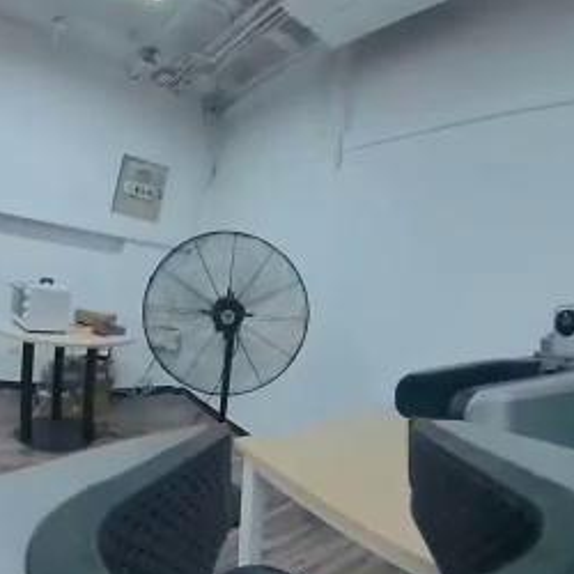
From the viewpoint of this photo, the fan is 165 centimetres away.
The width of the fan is 80 centimetres.
